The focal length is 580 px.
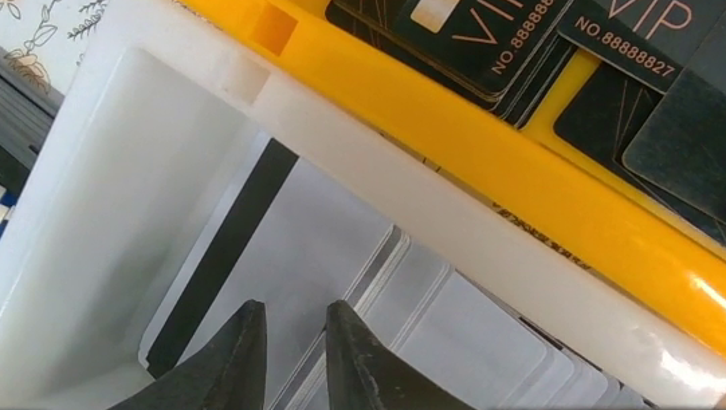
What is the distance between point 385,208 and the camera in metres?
0.095

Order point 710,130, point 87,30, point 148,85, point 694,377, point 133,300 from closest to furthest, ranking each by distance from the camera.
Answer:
point 694,377 → point 148,85 → point 710,130 → point 133,300 → point 87,30

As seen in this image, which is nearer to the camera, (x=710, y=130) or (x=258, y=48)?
(x=258, y=48)

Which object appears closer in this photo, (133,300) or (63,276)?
(63,276)

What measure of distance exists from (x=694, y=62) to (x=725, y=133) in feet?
0.059

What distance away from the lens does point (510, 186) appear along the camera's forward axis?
0.292 feet

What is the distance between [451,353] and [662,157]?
71 millimetres

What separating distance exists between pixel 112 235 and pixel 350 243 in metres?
0.065

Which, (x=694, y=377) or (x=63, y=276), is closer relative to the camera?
(x=694, y=377)

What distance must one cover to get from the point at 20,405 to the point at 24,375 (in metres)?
0.012

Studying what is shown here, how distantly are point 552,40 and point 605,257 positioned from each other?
8.2 cm

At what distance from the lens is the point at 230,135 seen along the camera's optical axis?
0.540 ft

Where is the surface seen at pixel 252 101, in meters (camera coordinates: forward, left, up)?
(0.100, 0.019, 0.018)

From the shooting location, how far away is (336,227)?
0.167 metres

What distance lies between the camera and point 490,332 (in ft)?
0.521

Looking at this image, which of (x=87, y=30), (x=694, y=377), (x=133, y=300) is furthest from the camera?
(x=87, y=30)

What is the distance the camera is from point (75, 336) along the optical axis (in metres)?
0.145

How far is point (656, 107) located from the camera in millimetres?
146

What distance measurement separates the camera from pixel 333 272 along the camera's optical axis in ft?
0.549

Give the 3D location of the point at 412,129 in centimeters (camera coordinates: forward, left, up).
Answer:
(9.3, -0.7, 1.2)

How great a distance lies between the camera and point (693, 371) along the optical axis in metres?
0.083

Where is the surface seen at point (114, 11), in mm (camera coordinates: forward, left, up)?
(108, 47, 37)
